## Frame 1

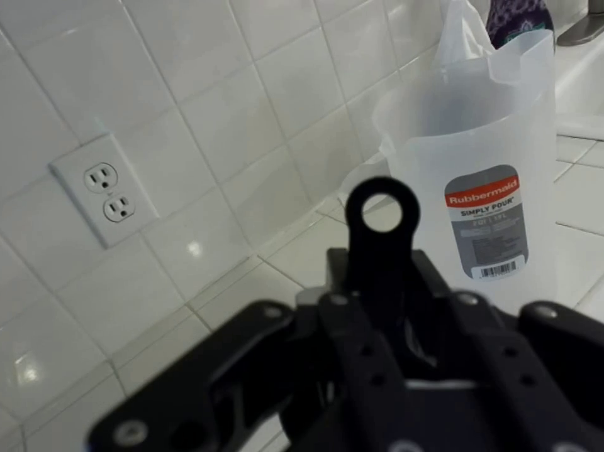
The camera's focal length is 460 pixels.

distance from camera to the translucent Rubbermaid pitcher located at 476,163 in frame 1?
It's about 306 millimetres away.
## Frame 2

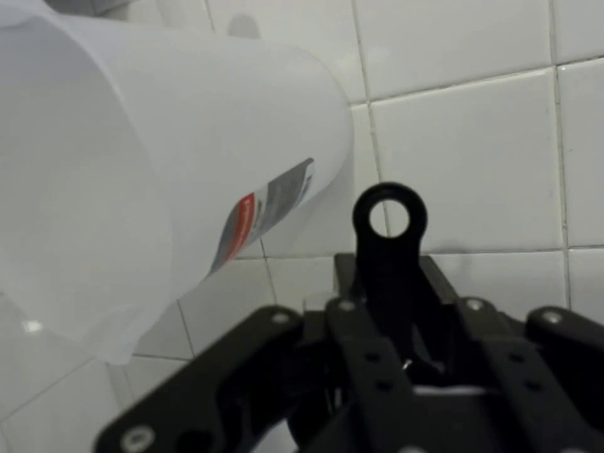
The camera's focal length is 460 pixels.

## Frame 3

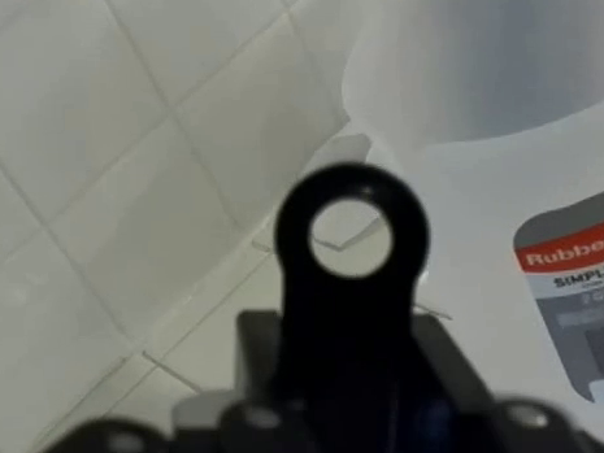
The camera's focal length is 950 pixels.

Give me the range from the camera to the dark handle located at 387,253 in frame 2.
Estimated at 160 millimetres.
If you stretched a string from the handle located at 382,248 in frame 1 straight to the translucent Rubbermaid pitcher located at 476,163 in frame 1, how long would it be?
That's roughly 180 millimetres.
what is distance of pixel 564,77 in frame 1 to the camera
772 millimetres or so.
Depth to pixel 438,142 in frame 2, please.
Maybe 308 millimetres.
